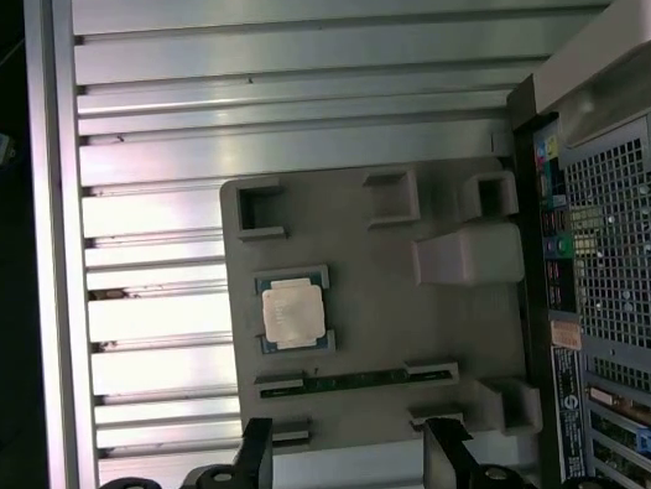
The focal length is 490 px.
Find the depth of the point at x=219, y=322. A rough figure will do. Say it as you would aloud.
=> thirty-seven centimetres
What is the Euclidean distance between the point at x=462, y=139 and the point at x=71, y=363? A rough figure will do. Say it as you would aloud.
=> thirty-five centimetres
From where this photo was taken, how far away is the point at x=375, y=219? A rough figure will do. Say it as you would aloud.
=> thirty-four centimetres
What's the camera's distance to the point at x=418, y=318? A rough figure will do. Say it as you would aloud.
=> thirty-seven centimetres
